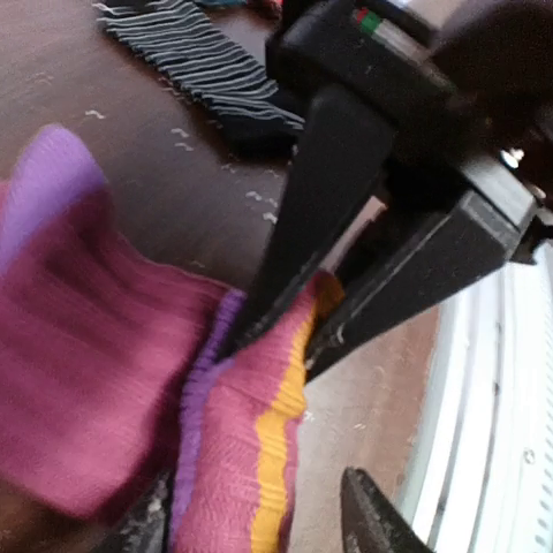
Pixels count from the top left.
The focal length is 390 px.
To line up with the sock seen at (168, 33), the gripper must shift left.
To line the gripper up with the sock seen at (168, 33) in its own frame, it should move 6.1 centimetres left and 14.7 centimetres up.
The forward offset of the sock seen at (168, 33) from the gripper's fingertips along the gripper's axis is 19.3 centimetres.
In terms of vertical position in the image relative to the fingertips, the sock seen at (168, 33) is further up.
